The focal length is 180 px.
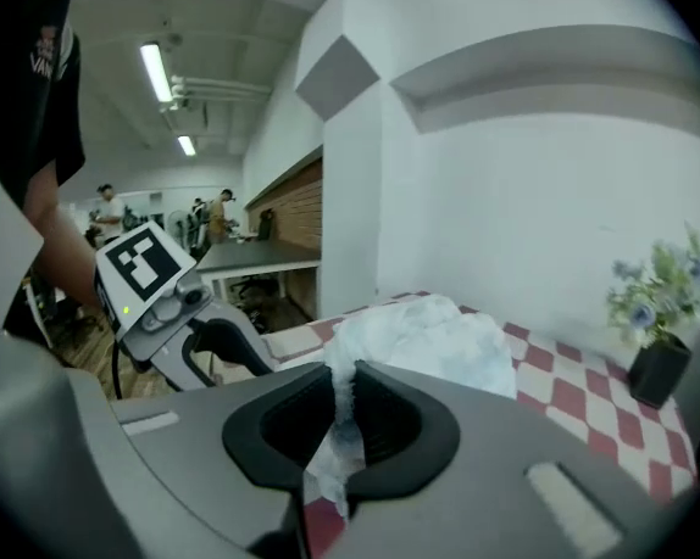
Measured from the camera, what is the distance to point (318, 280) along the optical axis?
1311 millimetres

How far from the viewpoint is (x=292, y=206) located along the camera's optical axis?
1.767 meters

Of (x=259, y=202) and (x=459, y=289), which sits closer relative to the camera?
(x=459, y=289)

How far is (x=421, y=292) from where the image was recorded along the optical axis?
0.595 metres

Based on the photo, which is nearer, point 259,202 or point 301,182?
point 301,182

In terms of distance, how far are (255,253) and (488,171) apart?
1.407 meters

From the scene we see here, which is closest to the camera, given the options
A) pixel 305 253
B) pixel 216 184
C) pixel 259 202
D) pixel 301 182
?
pixel 305 253

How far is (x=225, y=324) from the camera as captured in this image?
0.172 metres

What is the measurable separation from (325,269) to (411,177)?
577mm

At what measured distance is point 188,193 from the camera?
361.7 centimetres

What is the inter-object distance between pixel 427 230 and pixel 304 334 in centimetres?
54.1

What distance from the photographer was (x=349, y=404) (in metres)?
0.102

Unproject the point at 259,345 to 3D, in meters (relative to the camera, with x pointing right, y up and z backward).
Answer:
(-0.103, -0.076, -0.190)

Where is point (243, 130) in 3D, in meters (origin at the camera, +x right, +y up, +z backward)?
(-2.362, 3.298, -3.015)

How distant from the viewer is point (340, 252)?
2.554 ft

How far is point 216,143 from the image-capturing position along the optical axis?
334.6 cm

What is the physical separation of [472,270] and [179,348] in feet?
2.186
